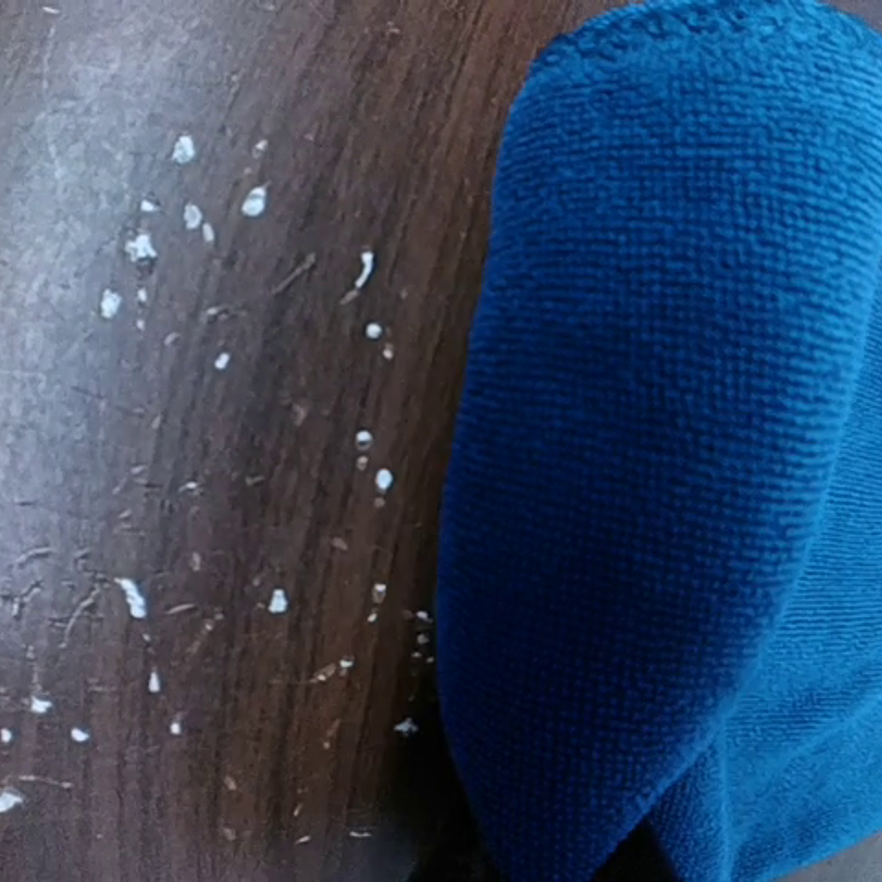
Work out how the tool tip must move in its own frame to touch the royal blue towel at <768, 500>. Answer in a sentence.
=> The move is 2.0 cm right, 6.0 cm up and 1.5 cm back.
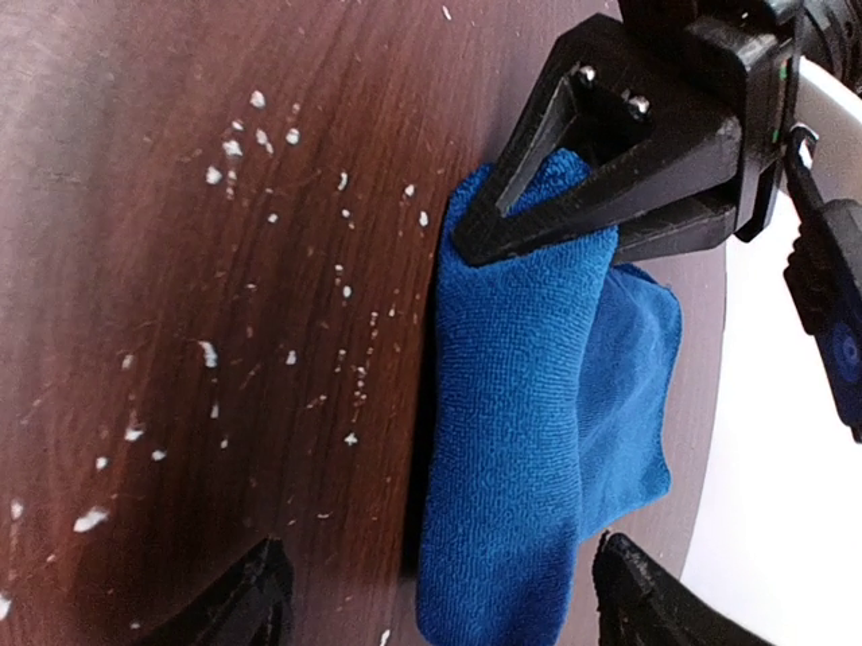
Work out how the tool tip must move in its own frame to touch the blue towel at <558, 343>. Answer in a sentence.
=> The move is 2.9 cm right, 3.6 cm up and 3.9 cm forward.
